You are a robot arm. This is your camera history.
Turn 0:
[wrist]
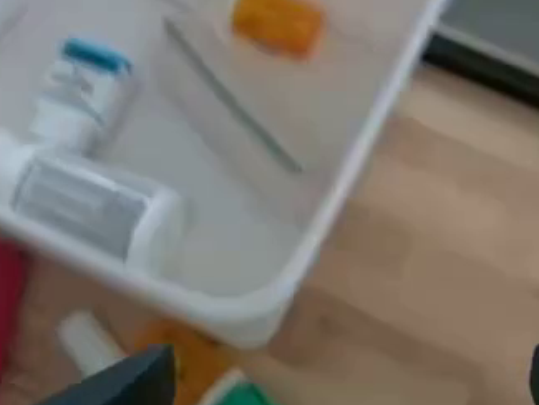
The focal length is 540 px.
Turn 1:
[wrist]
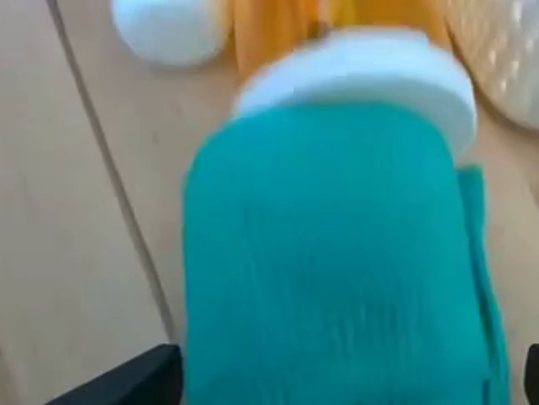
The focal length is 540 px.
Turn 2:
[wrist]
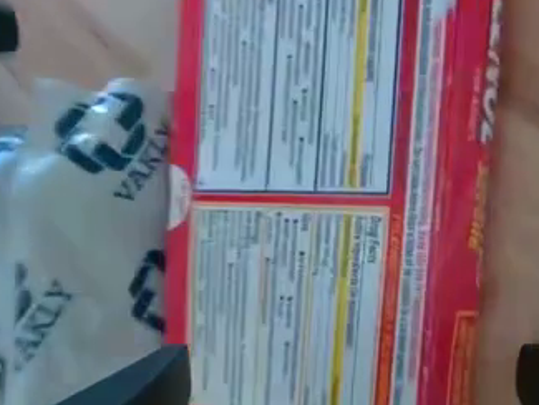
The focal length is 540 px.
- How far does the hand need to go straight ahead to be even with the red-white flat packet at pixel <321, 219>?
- 1.7 centimeters
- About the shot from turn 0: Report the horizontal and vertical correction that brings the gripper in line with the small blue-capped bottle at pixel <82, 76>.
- left by 17.7 centimeters / up by 5.9 centimeters
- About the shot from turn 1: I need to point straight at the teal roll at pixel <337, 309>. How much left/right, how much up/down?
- left by 0.7 centimeters / up by 2.3 centimeters
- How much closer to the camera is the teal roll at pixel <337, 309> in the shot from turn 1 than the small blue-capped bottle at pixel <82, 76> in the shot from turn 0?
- 29.6 centimeters
